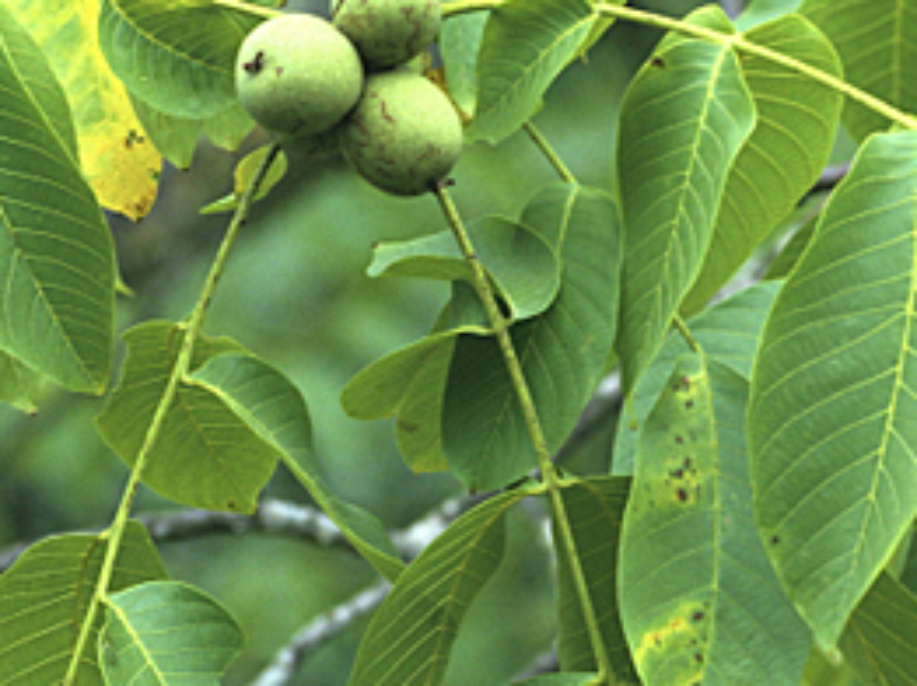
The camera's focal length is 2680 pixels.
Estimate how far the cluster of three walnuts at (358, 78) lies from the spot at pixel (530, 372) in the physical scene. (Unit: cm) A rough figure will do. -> 10 centimeters
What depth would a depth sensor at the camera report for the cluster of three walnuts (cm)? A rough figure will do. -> 77 centimeters
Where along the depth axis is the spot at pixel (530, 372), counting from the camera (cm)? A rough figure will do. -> 81 centimeters
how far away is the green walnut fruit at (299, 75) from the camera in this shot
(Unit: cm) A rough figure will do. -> 76 centimeters
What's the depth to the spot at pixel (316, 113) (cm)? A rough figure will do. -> 76 centimeters
